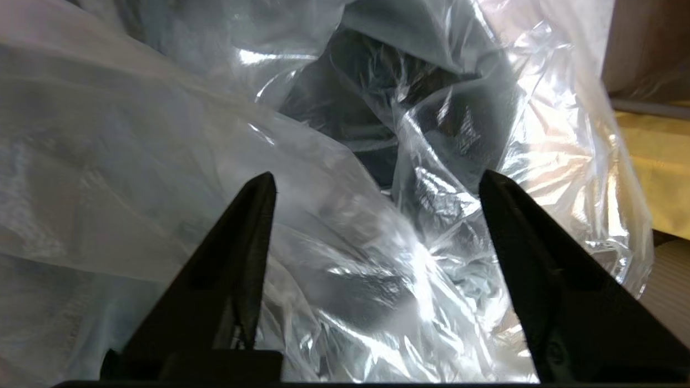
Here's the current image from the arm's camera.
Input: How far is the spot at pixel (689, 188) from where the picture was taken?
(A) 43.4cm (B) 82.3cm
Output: (A)
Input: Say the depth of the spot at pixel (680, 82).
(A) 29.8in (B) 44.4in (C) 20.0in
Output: (C)
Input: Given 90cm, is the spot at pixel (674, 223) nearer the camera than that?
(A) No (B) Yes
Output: (B)
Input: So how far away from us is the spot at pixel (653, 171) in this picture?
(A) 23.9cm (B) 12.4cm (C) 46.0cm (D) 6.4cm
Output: (C)
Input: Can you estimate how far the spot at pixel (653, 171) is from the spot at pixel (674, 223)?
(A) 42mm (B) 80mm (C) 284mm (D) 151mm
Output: (B)
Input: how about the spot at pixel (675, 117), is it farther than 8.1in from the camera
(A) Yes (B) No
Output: (A)
